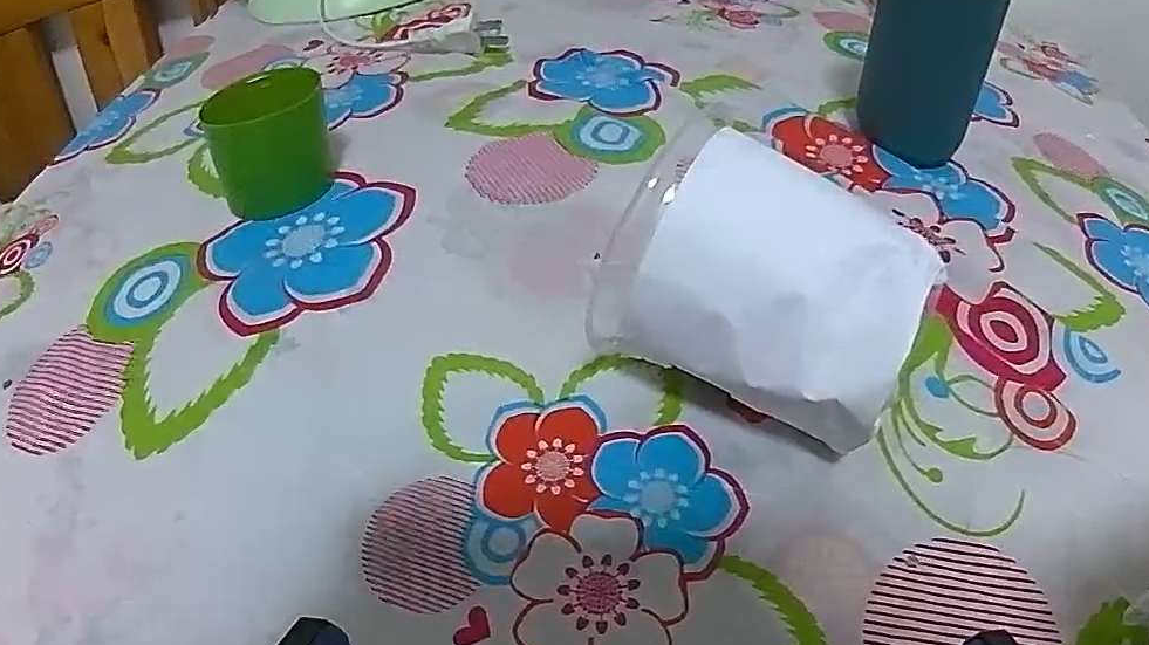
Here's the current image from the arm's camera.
Is the white-wrapped cup at (746, 270) more than 6 in in width? Reply YES or NO. Answer: NO
From the camera's view, to reach the green cup at (265, 132), which way must the white-wrapped cup at (746, 270) travel horizontally? Answer: Left
To put the white-wrapped cup at (746, 270) at the green cup at (265, 132), which way in the frame must it move? Answer with up or down. Answer: Up
